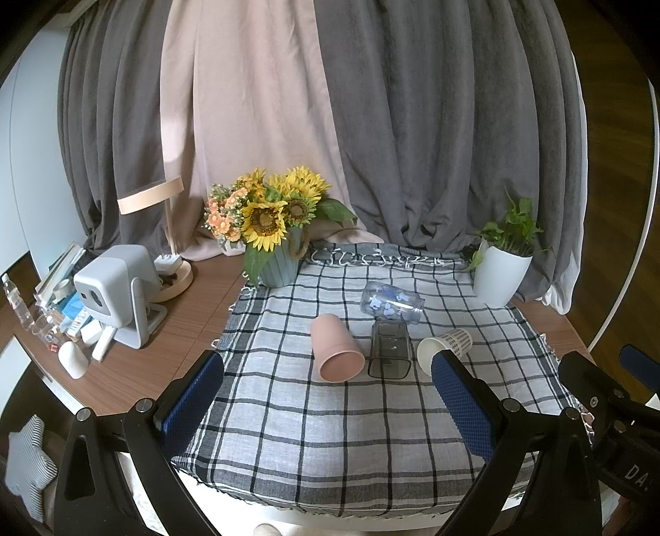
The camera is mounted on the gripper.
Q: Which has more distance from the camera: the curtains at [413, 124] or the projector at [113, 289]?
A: the curtains
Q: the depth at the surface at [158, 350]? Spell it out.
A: thirty-four centimetres
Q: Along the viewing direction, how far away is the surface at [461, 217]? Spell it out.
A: forty-nine centimetres
